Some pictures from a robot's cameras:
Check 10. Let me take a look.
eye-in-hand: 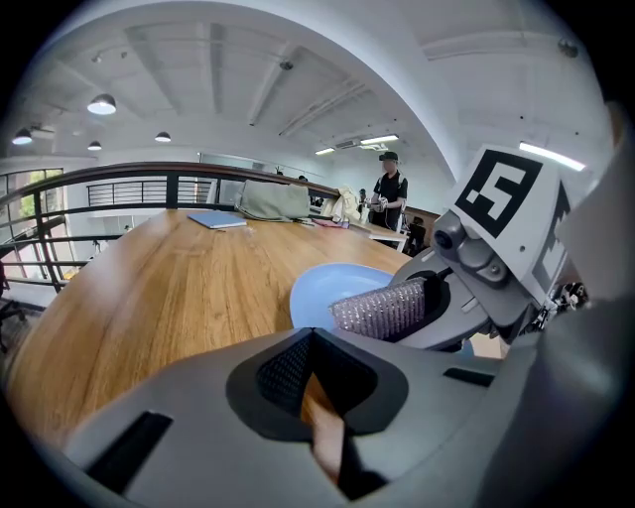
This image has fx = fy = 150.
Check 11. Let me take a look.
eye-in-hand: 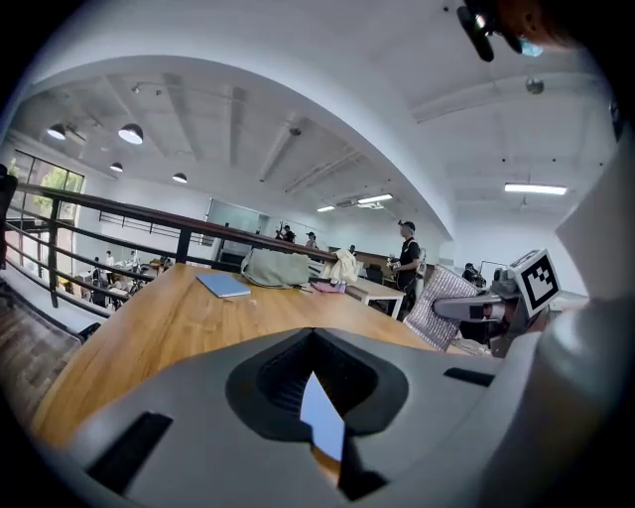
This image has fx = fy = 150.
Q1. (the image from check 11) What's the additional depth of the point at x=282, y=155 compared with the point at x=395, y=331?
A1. around 330.2 centimeters

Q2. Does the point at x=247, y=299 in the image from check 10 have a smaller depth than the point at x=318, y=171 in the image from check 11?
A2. yes

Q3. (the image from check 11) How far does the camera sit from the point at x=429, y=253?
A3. around 348.6 centimeters

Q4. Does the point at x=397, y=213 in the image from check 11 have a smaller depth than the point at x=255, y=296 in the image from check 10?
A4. no

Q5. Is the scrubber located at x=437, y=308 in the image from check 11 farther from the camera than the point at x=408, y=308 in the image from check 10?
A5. yes

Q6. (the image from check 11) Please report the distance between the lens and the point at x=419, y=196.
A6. around 186.8 centimeters

